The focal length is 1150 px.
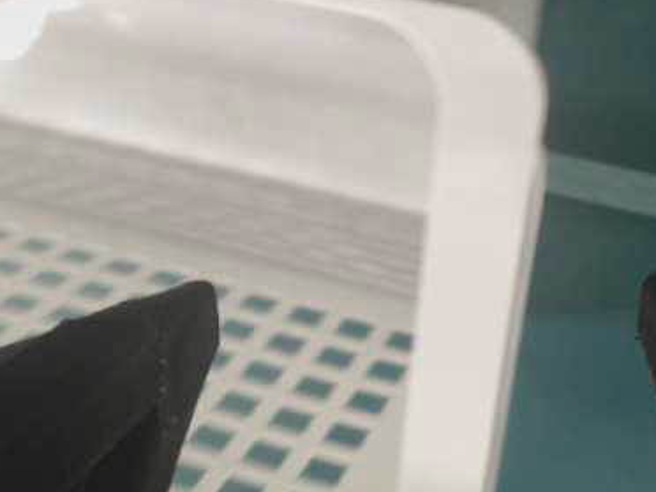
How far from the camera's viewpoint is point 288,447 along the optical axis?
288 millimetres

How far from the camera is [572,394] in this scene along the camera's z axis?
0.34 metres

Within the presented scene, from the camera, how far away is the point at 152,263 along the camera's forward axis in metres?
0.36

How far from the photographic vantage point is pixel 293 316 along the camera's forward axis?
343 millimetres

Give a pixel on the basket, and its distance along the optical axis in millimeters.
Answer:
(466, 201), 186 millimeters

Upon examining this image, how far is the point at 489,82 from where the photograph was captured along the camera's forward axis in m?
0.18

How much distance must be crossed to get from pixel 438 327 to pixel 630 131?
0.13 metres

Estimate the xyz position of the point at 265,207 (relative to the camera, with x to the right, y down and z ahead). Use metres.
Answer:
(-0.019, -0.012, 0.352)

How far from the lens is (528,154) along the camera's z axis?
0.18 metres

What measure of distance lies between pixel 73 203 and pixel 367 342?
0.11 metres

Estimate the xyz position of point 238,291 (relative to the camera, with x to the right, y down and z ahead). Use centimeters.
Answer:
(-2.7, 1.4, 34.8)

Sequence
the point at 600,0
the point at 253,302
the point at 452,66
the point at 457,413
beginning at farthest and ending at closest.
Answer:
the point at 253,302 > the point at 600,0 > the point at 457,413 > the point at 452,66

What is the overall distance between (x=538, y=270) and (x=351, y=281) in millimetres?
58

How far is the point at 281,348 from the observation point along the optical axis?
1.083 feet

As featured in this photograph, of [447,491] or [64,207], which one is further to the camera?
[64,207]

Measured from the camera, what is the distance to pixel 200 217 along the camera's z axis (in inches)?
14.28

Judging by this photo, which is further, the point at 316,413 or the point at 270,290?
the point at 270,290

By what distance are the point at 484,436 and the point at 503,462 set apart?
156mm
